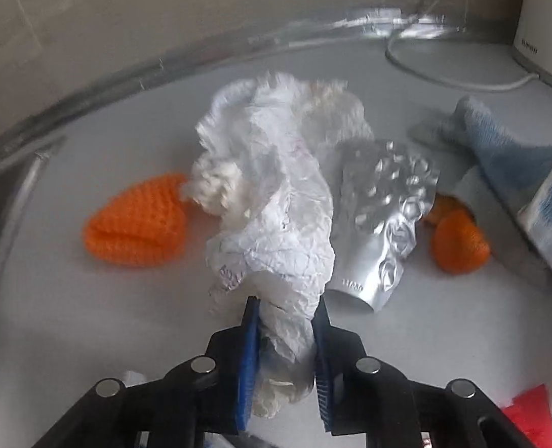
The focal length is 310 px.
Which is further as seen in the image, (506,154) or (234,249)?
(506,154)

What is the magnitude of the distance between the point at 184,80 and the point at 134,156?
0.464ft

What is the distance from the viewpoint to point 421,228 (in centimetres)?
17.3

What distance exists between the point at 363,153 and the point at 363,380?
156 millimetres

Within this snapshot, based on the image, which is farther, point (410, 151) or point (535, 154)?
point (410, 151)

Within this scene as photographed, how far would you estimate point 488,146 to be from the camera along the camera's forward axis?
0.164 metres

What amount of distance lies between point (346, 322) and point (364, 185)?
0.079 m

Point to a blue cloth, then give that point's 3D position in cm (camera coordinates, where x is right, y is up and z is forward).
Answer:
(528, 164), at (14.4, 3.5, 13.3)

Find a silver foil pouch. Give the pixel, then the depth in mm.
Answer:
[379, 219], 158 mm

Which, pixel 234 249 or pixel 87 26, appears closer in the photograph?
pixel 234 249

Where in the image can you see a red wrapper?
(534, 422)

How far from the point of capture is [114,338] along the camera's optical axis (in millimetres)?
167

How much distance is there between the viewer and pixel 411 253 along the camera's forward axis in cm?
16.7

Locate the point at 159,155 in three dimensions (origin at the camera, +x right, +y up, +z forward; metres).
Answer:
(-0.105, 0.062, 0.265)

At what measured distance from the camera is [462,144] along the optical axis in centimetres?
19.4

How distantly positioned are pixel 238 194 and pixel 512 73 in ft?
1.222

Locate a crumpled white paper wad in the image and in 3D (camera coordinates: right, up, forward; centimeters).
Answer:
(270, 219), at (-0.2, 0.1, 10.5)

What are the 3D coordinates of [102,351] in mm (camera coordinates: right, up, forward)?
(-110, -80, 163)

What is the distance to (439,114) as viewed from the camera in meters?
0.237

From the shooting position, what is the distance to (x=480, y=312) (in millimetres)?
138

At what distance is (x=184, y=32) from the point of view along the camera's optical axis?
1.075ft
